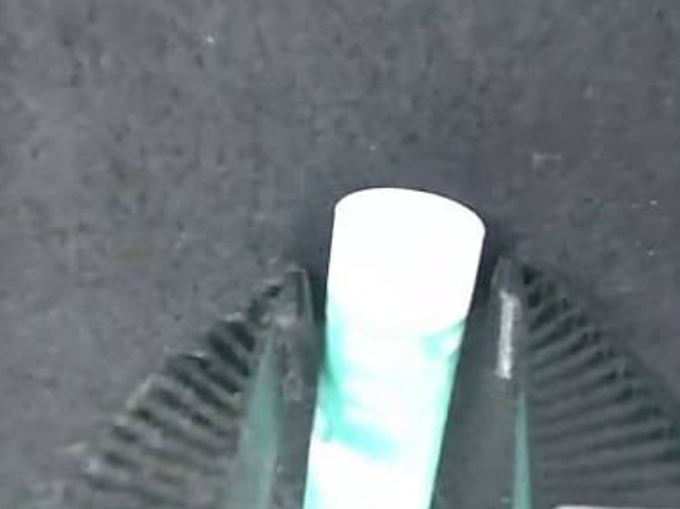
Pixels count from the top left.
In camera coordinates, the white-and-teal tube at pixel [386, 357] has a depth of 0.12 meters.
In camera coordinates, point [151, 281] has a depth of 0.13 meters.
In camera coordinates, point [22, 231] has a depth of 0.12 meters.
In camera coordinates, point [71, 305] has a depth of 0.13 meters.
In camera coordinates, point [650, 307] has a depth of 0.13 meters.
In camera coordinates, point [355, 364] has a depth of 0.12 meters.
